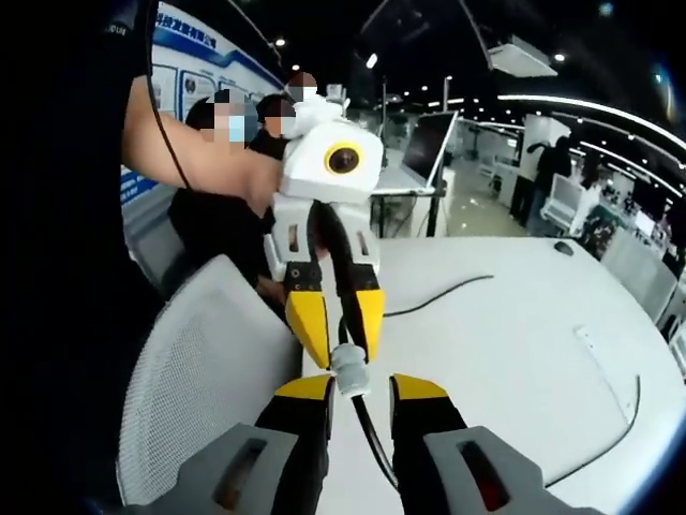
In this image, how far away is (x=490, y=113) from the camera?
3.467m

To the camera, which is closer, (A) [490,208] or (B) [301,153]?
(B) [301,153]

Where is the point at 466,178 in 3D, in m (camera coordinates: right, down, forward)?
(2.421, -1.882, 4.151)

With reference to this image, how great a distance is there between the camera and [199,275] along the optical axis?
26.3cm

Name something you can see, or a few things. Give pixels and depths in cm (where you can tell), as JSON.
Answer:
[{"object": "gland", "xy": [351, 371], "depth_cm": 11.4}, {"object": "cable", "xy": [370, 430]}]

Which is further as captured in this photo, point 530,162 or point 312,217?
point 530,162

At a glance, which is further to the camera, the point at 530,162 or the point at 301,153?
the point at 530,162

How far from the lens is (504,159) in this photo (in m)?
3.492

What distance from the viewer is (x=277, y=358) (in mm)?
345

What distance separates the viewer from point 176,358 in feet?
0.626

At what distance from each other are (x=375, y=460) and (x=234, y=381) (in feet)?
0.707

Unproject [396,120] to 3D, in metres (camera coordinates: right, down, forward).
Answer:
(0.835, -2.854, 3.717)

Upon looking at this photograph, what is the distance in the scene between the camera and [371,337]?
0.136m

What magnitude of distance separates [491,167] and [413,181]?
4429mm

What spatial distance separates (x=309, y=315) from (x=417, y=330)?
0.952 ft

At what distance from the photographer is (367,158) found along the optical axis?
0.502ft

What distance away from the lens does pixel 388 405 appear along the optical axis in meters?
0.263

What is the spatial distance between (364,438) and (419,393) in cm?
21.8
